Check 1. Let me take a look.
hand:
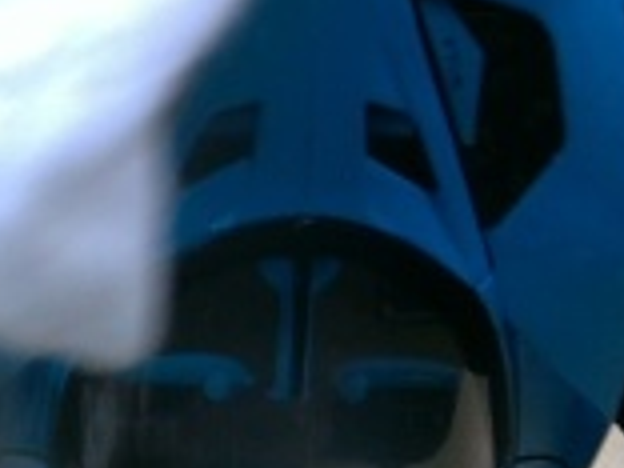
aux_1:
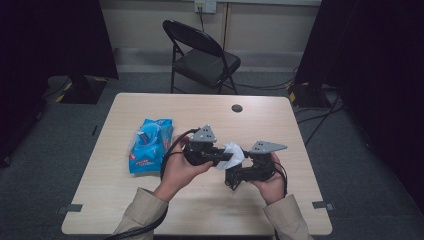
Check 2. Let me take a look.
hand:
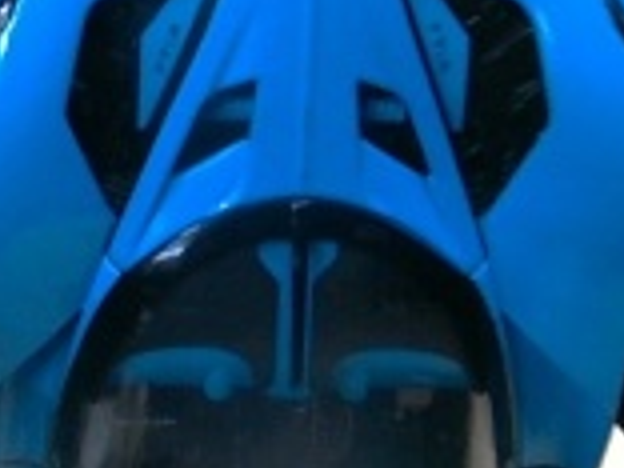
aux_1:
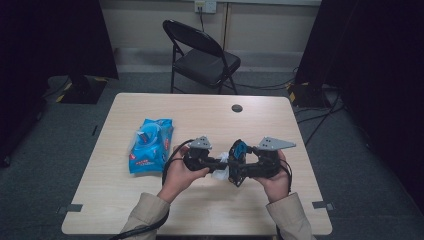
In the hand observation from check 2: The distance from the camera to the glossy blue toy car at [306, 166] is 0.064m.
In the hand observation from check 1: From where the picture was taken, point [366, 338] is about 0.069m away.
